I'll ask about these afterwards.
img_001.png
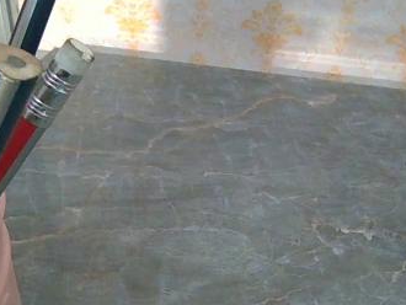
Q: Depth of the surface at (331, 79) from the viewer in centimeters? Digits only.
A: 48.7
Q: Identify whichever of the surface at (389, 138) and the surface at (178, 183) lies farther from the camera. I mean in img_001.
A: surface at (389, 138)
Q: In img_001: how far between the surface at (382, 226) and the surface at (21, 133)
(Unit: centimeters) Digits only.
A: 24.8
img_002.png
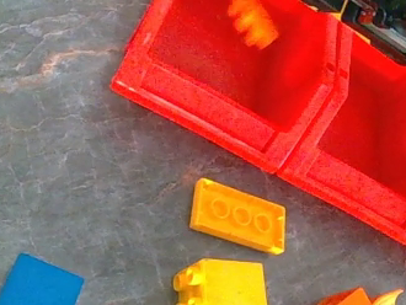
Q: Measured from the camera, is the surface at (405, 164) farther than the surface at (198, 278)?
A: Yes
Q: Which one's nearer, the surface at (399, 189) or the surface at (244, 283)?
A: surface at (244, 283)
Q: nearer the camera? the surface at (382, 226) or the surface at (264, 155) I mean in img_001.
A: surface at (382, 226)
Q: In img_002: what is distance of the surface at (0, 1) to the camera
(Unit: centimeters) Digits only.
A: 30.3
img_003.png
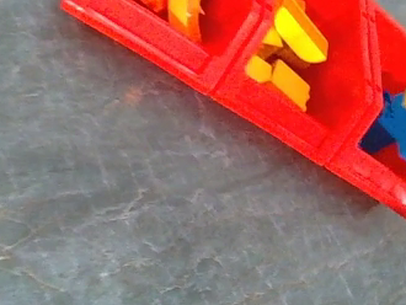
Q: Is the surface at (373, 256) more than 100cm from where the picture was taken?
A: No
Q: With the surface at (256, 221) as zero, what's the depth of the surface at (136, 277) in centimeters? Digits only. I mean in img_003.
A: -7.8
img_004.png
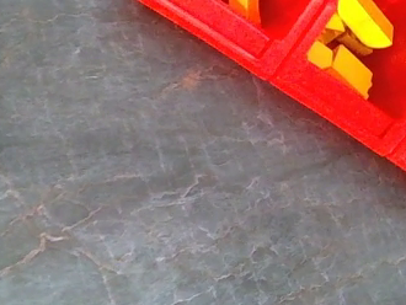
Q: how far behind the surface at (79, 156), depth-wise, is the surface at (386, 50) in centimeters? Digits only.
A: 16.1
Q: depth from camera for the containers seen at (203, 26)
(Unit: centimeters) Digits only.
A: 32.2
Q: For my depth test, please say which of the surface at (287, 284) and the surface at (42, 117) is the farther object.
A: surface at (287, 284)
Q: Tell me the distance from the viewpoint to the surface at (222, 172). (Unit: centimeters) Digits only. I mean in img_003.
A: 37.0
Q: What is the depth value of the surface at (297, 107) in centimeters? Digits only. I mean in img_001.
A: 42.0
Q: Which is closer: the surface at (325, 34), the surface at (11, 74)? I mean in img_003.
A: surface at (11, 74)
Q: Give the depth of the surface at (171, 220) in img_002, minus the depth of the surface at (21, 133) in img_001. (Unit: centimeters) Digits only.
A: 19.3
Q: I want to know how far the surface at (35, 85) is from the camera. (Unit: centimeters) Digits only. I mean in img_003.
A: 30.4
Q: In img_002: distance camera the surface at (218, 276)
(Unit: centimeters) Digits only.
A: 25.8
